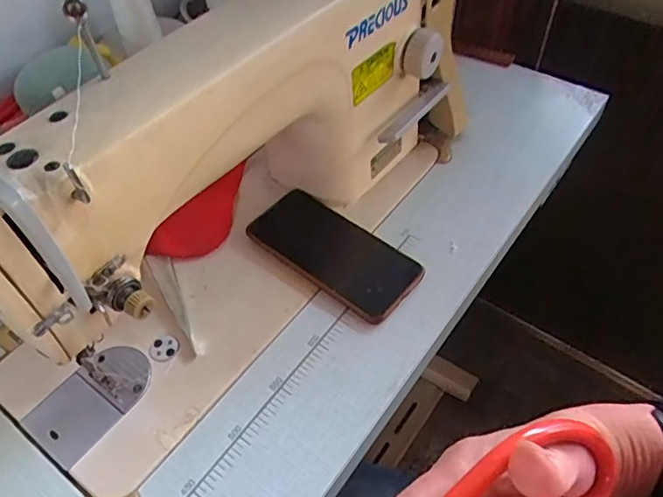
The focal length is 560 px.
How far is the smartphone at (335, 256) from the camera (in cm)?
53.0
